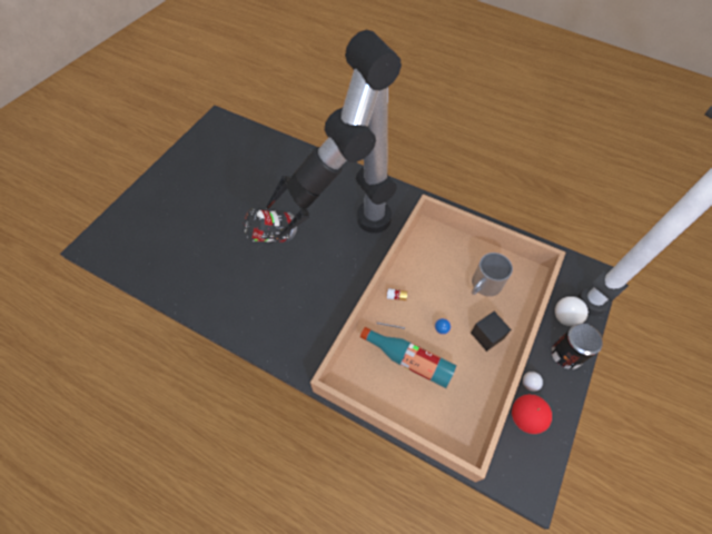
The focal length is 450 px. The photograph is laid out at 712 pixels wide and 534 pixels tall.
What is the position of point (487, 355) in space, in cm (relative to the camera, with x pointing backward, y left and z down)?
(-108.4, -31.9, 21.4)

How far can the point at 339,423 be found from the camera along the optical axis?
1641mm

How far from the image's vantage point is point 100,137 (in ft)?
7.82

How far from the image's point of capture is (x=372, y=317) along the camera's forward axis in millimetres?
1134

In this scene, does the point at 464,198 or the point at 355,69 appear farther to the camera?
the point at 464,198

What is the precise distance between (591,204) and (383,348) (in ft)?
5.32

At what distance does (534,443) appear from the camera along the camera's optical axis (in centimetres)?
98.6

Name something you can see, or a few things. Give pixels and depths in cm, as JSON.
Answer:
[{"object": "block", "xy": [490, 330], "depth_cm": 105.2}, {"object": "jar", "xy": [267, 225], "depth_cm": 100.6}, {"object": "can", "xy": [576, 346], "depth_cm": 98.4}, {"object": "ball", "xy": [571, 310], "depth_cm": 107.5}]

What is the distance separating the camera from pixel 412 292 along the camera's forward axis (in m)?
1.17

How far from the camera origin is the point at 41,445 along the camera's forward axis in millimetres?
1600

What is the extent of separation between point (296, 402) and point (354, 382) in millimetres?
707

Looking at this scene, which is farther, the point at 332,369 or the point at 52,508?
the point at 52,508

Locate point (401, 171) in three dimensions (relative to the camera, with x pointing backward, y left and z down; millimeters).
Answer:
(-2263, -228, -481)

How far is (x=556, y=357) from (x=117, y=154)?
2272 millimetres

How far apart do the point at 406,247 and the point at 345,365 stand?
37.5cm

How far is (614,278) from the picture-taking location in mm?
1020

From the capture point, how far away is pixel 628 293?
75.44 inches

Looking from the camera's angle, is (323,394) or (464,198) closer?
(323,394)
